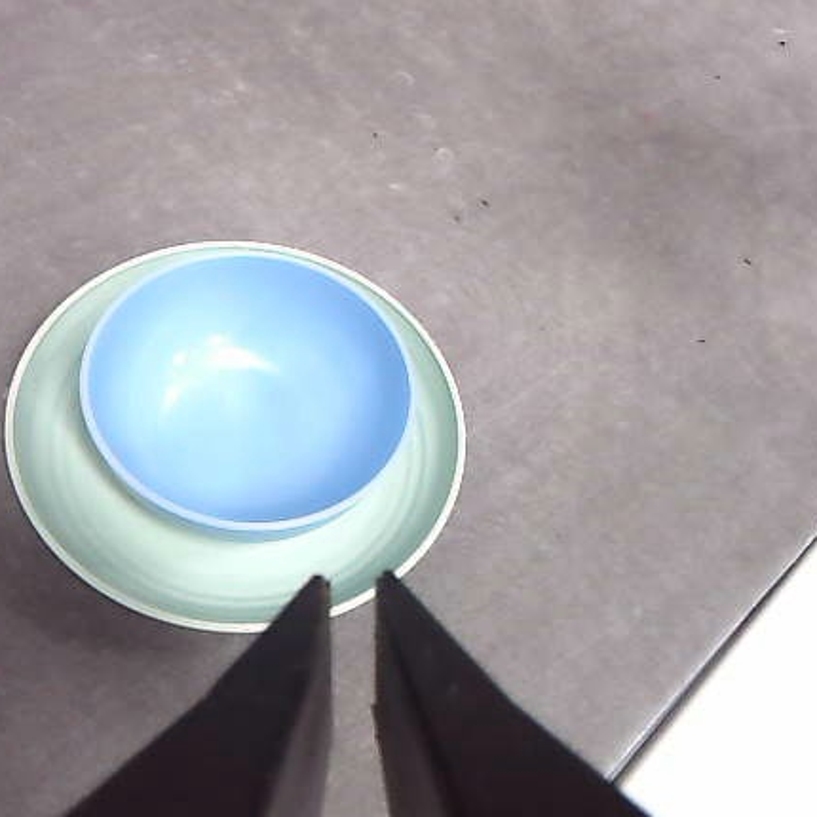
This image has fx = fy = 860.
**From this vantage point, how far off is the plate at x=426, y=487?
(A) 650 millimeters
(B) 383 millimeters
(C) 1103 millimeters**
B

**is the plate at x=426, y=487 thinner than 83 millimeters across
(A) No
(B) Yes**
A

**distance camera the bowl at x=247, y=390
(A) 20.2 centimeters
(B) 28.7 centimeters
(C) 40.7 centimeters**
C

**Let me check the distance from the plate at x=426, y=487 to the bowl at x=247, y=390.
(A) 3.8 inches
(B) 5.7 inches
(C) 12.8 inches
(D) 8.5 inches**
A

